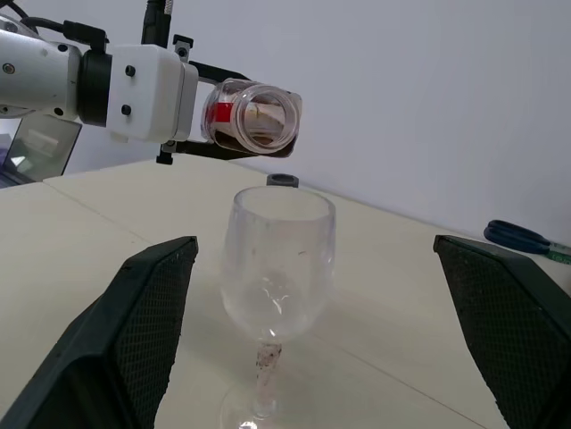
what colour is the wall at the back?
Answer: It's a plain pale grey-white.
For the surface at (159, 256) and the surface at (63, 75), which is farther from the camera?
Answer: The surface at (63, 75)
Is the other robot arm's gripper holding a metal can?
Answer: No, what it's holding is a clear, see-through jar or bottle.
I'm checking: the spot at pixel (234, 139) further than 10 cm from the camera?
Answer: Yes
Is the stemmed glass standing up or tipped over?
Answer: It's standing upright on the table.
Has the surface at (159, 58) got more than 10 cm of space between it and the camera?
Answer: Yes
